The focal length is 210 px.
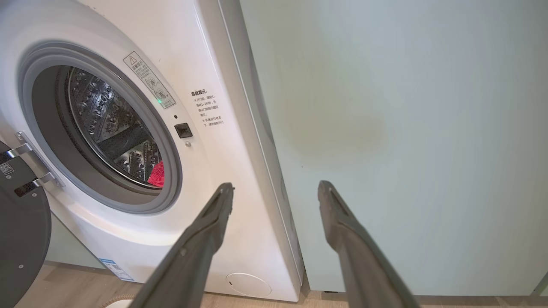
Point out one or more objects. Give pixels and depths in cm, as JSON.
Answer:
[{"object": "pale teal cabinet", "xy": [385, 128], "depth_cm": 24.4}]

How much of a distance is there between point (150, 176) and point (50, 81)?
0.27 m

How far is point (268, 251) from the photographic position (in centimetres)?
39.8

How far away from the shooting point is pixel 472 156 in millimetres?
243

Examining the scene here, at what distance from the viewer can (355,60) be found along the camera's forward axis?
0.21 metres

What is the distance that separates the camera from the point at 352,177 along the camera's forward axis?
286 millimetres

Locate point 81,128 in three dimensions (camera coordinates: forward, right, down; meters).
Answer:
(0.470, -0.442, -0.059)

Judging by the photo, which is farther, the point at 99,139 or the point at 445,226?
the point at 99,139

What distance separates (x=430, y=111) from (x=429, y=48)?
6.7 centimetres

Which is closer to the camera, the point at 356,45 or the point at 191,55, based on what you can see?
the point at 356,45

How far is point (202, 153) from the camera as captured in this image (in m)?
0.32

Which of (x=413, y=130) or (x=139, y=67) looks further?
(x=139, y=67)

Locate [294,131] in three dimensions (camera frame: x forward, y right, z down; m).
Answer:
(0.266, 0.027, -0.029)

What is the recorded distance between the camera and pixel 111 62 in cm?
27.8

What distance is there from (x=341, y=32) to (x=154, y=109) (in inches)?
10.54

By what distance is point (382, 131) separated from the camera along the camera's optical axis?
24.7 cm

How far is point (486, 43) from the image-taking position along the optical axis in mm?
187

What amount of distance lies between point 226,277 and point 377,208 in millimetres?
380
